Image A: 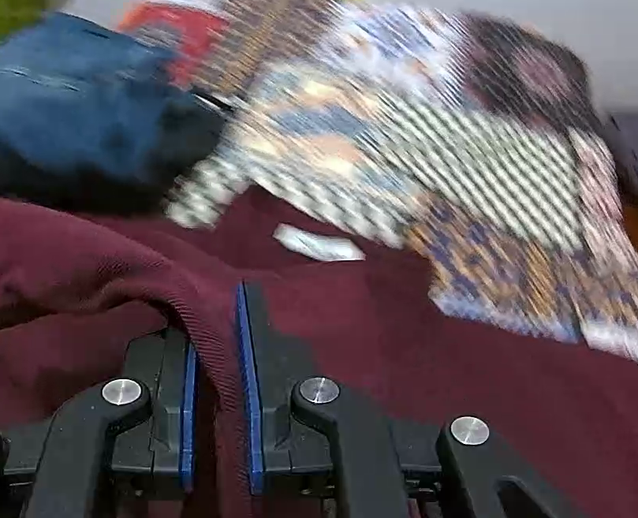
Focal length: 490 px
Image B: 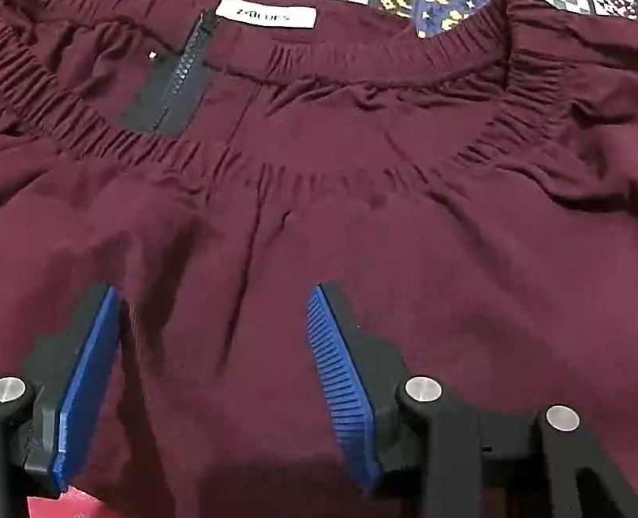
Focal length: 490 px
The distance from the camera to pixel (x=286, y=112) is 22.8 cm.
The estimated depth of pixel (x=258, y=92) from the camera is 23.3 cm.
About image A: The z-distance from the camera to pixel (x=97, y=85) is 40.5 cm.
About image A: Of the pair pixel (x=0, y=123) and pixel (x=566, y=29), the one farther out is pixel (x=566, y=29).
